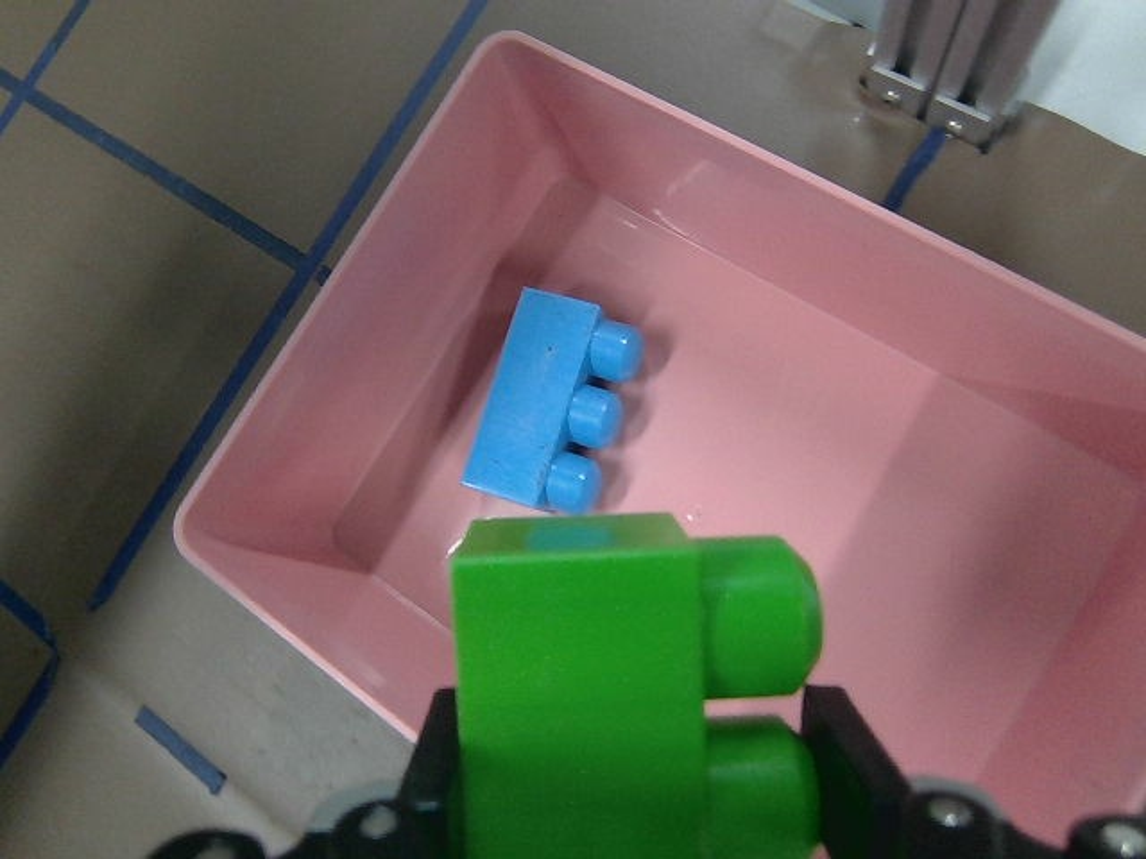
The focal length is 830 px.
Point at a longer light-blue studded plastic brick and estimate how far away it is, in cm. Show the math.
Pixel: (547, 407)
Edge pixels: (525, 503), (588, 303)
Span in pixels = √((588 − 525)² + (503 − 303)²) = 210 px
Physical span ≈ 9.3 cm
Depth = focal length × physical span ÷ span in pixels = 830 × 9.3 ÷ 210 = 36.8 cm
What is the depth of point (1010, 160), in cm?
37.9
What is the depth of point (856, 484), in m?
0.37
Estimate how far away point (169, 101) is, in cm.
48.3
